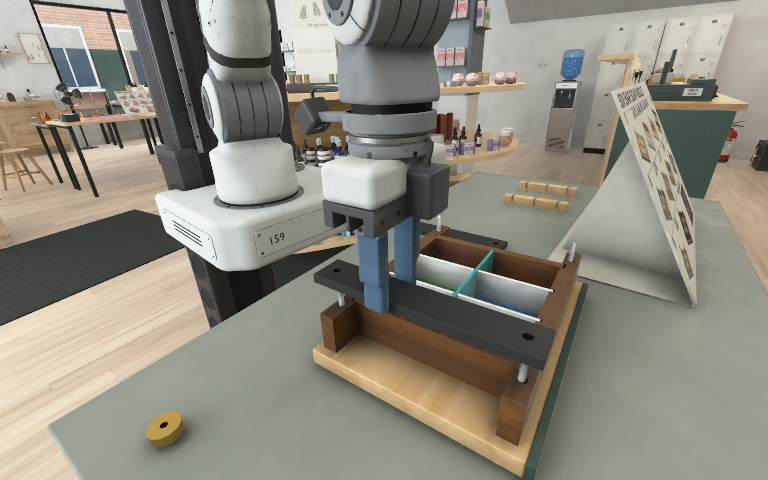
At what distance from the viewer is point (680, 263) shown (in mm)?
451

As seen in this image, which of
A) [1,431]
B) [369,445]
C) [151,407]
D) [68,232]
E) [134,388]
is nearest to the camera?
[369,445]

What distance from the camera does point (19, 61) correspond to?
6092mm

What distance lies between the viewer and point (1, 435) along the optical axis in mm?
1229

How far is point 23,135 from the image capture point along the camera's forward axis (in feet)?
19.44

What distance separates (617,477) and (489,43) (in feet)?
21.82

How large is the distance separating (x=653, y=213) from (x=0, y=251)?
3880 millimetres

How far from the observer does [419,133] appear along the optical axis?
243 millimetres

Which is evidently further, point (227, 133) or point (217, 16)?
point (227, 133)

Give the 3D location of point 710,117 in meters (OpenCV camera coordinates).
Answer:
(1.997, -0.749, 2.129)

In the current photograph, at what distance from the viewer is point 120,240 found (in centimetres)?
272.6

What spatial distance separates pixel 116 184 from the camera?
4.30 m

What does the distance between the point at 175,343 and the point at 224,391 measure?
1.55m

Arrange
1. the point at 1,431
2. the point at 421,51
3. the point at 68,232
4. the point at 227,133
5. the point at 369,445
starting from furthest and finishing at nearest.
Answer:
1. the point at 68,232
2. the point at 1,431
3. the point at 227,133
4. the point at 369,445
5. the point at 421,51

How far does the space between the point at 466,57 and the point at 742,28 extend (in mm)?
3490

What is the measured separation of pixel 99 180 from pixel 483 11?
5.03 metres

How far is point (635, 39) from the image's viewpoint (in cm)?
441.2

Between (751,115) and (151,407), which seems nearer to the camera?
(151,407)

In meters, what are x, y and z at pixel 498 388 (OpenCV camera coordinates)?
(0.102, 0.133, 0.311)

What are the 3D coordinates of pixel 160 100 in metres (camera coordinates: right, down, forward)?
(-0.431, -0.269, 0.671)

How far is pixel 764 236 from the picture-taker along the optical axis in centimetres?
249.0

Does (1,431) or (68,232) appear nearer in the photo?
(1,431)

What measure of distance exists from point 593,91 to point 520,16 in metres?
1.58
